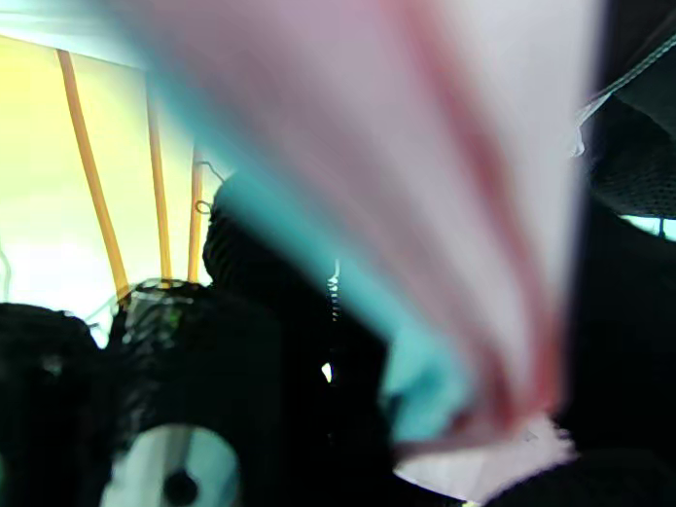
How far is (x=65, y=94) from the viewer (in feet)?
1.446

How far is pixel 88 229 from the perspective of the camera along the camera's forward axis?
43.6 centimetres

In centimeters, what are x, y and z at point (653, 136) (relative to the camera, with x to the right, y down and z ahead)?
(11.1, -4.2, 21.2)

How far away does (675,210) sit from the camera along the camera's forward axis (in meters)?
0.219

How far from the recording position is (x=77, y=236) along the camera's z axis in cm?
42.8

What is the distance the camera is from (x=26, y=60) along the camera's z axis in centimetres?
42.1

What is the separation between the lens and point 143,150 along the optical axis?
48.7cm

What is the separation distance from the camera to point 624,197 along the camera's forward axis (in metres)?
0.227

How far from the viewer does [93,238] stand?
43.7 cm

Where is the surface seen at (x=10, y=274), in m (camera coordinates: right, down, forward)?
(-0.257, 0.018, 0.382)

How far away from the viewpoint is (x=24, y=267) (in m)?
0.391
